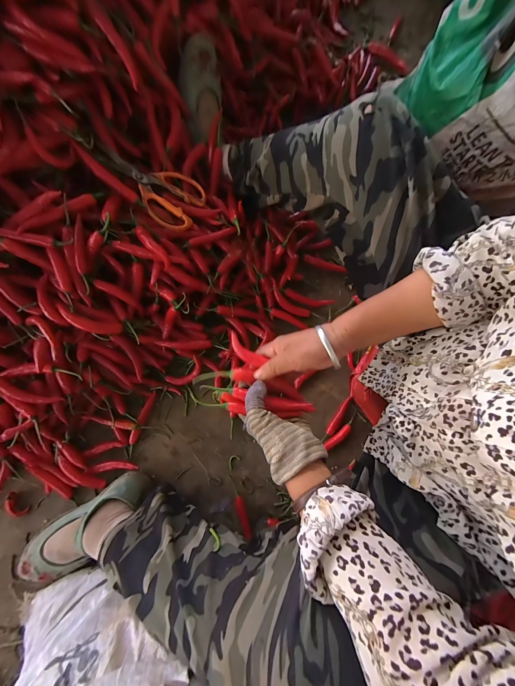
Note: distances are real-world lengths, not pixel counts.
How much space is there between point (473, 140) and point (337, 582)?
1.934 feet

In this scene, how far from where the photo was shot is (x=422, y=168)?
28.9 centimetres

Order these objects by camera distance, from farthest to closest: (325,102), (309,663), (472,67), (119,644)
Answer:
1. (325,102)
2. (472,67)
3. (119,644)
4. (309,663)

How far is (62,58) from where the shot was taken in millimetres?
330

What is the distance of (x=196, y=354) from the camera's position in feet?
1.580

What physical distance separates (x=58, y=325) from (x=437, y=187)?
54.9 centimetres

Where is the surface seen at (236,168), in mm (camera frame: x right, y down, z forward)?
(-37, -309, 452)

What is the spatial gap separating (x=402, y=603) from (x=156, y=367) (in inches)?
17.52

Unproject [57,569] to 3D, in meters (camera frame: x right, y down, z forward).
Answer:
(-0.311, 0.353, 0.397)

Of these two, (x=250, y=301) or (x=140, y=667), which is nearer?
(x=140, y=667)

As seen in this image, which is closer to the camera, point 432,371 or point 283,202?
point 432,371

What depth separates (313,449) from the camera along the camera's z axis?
27.6cm

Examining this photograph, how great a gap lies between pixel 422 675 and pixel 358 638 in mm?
42

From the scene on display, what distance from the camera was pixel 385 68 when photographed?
0.596 m

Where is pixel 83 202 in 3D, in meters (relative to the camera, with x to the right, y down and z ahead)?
(-0.257, -0.207, 0.377)

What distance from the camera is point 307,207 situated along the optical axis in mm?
403

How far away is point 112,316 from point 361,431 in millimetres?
490

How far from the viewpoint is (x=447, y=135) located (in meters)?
0.402

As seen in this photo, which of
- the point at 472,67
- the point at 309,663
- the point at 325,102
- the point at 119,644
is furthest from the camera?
the point at 325,102

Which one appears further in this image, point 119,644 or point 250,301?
point 250,301

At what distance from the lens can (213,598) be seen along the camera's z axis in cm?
25.4

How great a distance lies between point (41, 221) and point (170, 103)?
28.6 cm

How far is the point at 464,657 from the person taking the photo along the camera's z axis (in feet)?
0.549
